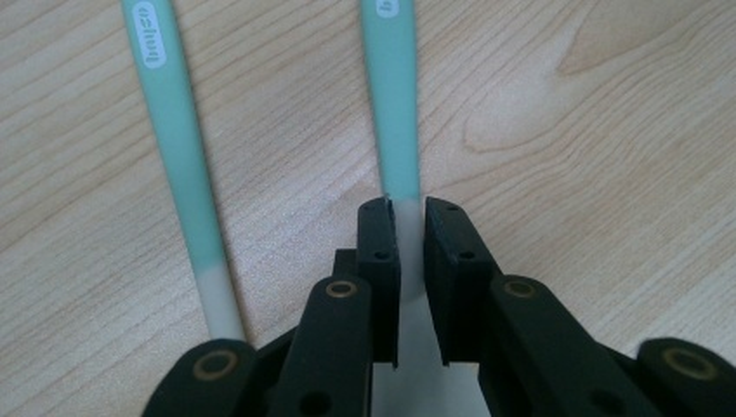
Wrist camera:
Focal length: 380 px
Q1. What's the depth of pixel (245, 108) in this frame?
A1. 120 mm

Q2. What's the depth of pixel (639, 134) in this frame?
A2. 120 mm

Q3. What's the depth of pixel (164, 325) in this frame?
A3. 106 mm

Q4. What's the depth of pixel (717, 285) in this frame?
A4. 112 mm

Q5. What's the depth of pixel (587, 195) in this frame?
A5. 116 mm

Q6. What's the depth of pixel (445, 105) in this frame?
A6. 121 mm

